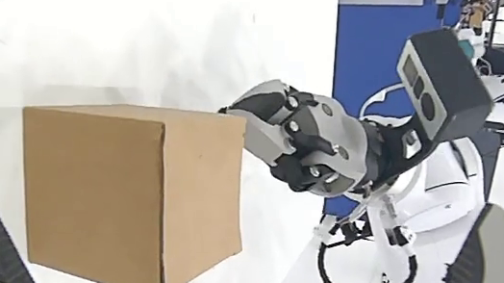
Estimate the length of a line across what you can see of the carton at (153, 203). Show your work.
Physical span: about 11.0 cm
Opposite edges: (25, 199), (240, 206)
Span in pixels = sqrt((240 - 25)^2 + (206 - 199)^2) = 215 px
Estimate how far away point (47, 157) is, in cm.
21.7
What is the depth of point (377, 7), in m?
1.139
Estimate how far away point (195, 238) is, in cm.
22.6
